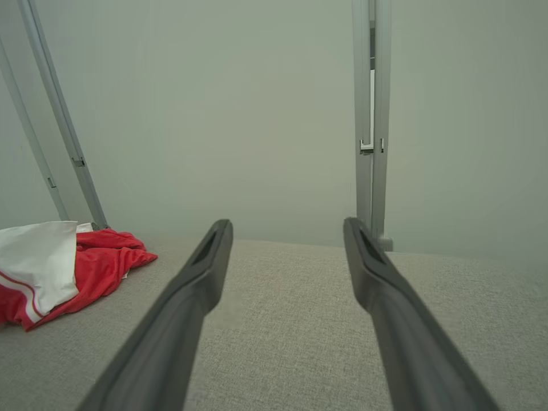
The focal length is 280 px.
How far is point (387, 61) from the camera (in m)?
0.59
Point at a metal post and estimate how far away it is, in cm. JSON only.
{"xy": [30, 17], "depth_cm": 78.0}
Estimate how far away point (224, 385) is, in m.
0.26
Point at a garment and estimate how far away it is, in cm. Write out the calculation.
Location: (35, 270)
Edge pixels: (41, 223), (55, 317)
Span in the image = sqrt((55 - 41)**2 + (317 - 223)**2) = 95 px
Real span ~ 13.3 cm
Depth = focal length * real span / span in the image = 280 * 13.3 / 95 = 39.2 cm
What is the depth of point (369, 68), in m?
0.61
